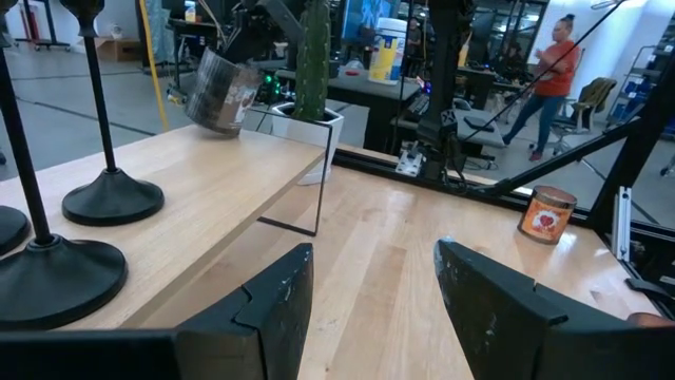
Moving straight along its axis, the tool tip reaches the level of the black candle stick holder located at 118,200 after 144 mm.
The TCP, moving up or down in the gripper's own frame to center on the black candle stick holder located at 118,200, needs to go 37 mm down.
